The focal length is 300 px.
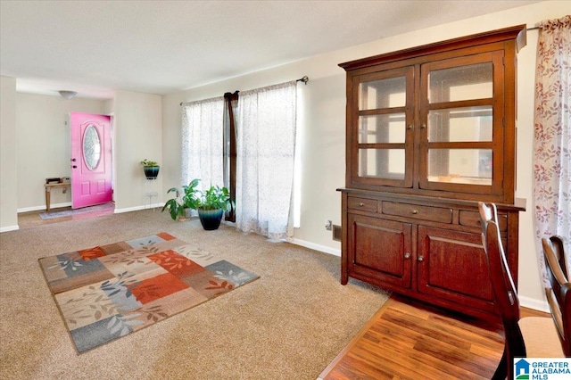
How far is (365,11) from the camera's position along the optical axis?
8.39ft

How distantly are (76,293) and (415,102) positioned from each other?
3296 mm

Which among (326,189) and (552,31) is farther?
(326,189)

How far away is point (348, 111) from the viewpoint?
2.71 metres

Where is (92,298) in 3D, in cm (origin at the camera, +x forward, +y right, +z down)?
(260, -165, 93)

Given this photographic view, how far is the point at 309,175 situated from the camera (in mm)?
3924

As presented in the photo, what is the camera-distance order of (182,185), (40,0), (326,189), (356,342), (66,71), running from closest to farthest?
1. (356,342)
2. (40,0)
3. (326,189)
4. (66,71)
5. (182,185)

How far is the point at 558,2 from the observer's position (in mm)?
2314

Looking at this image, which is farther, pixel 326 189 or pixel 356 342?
pixel 326 189

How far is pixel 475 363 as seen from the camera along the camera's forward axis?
5.92 ft

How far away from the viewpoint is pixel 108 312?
2373 mm

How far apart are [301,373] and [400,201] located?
145 centimetres

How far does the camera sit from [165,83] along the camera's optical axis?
17.6 feet

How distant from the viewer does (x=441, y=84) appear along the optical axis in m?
2.28

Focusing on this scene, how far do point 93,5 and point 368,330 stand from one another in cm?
330

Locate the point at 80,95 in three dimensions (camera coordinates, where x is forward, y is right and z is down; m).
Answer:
(6.56, -4.42, -2.03)

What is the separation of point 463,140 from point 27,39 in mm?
4314

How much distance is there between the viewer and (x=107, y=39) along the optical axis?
10.5 feet

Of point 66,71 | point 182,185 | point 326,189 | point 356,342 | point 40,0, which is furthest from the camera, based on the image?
point 182,185

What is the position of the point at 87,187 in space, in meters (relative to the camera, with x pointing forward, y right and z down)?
(6.69, -4.35, -0.05)

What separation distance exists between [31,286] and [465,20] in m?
4.63

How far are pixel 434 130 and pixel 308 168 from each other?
1.83 meters

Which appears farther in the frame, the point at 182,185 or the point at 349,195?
the point at 182,185
